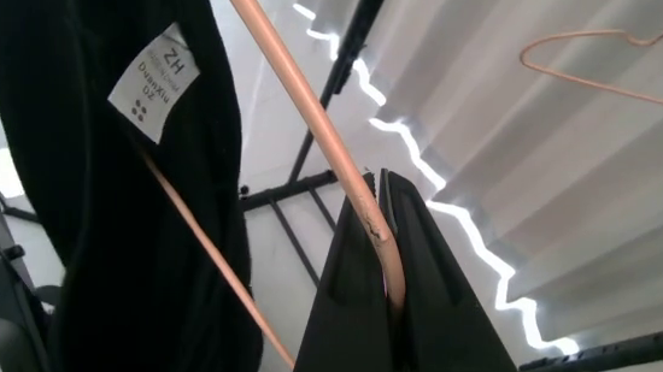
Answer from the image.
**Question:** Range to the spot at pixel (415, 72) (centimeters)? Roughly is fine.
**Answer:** 146

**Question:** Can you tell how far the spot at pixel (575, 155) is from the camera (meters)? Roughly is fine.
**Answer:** 1.10

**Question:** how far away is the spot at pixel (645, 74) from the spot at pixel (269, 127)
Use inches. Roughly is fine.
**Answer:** 43

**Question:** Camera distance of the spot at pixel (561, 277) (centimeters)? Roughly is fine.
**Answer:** 119

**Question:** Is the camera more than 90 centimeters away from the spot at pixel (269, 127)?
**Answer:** yes

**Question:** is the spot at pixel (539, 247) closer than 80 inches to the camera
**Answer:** yes

